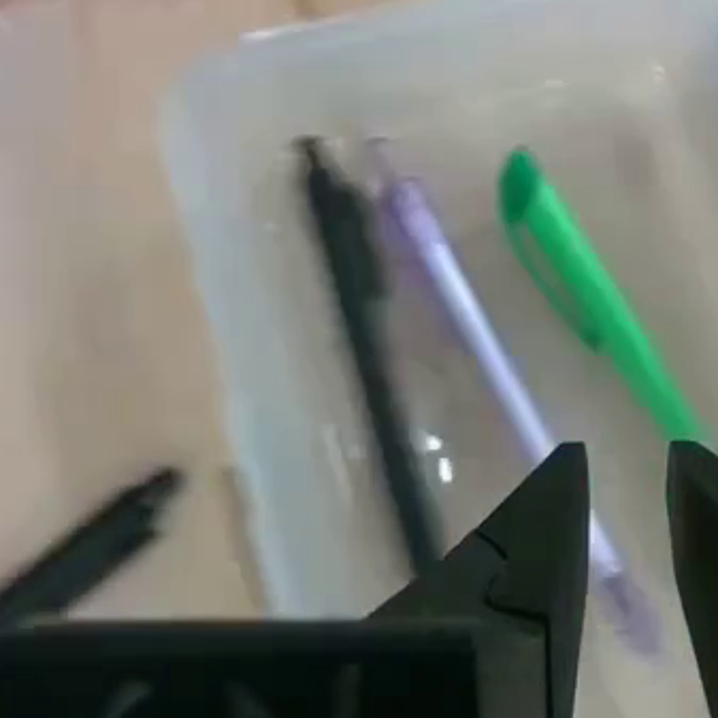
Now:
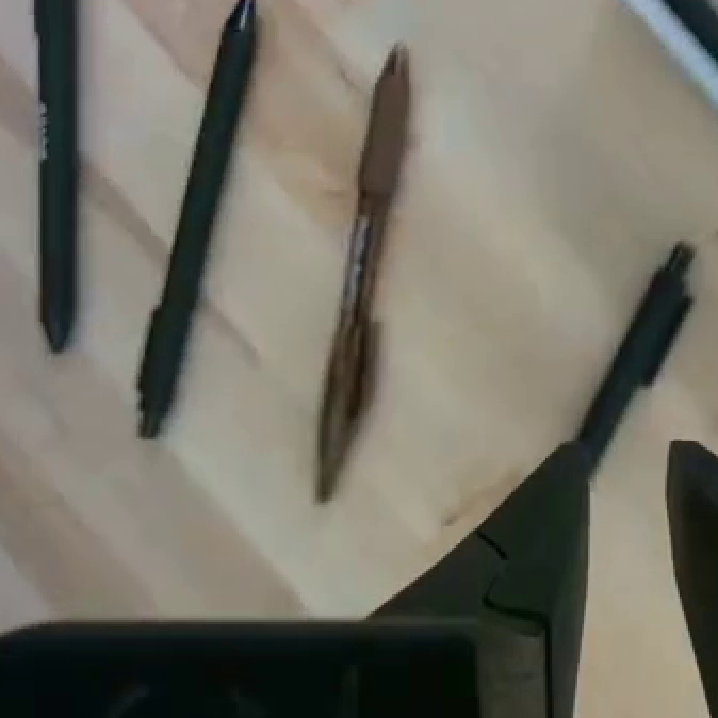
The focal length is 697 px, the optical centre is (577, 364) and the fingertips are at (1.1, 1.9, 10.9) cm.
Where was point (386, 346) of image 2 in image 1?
out of view
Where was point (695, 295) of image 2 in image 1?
[167, 527]
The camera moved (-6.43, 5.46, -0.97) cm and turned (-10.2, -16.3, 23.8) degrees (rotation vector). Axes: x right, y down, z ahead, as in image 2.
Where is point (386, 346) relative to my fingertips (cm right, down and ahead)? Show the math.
Match in image 1: out of view, so can't triangulate
Estimated depth ≈ 22.2 cm
Right of the camera = (x - centre x) × depth / focal length = (386 - 577) × 22.2 / 697 = -6.1 cm
Down from the camera = (y - centre y) × depth / focal length = (346 - 364) × 22.2 / 697 = -0.6 cm
Offset = (right, down, depth) - fingertips = (-6.1, -0.6, 22.2) - (1.1, 1.9, 10.9) = (-7.2, -2.5, 11.3) cm
Between the fingers? no
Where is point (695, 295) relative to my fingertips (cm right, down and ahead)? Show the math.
Match in image 1: (167, 527)
Lens distortion: small
Corrected for the turn = (167, 527) rotated by (10.2, 16.3, -23.8) degrees = (467, 486)
Parallax in x = 467 - 695 = -228 px
Pixels from centre = 467 - 577 = -110 px
Depth = (focal length × move right - pixels from centre × move ahead) / parallax = (697 × (-6.43) - (-110) × (-0.97)) / (-228) = (-4481.71 - 106.7) / (-228) = -4588.41 / (-228) = 20.1 cm
Right of the camera = (x - centre x) × depth / focal length = (695 - 577) × 20.1 / 697 = 3.4 cm
Down from the camera = (y - centre y) × depth / focal length = (295 - 364) × 20.1 / 697 = -2.0 cm
Offset = (right, down, depth) - fingertips = (3.4, -2.0, 20.1) - (1.1, 1.9, 10.9) = (2.3, -3.9, 9.2) cm
Between the fingers? no
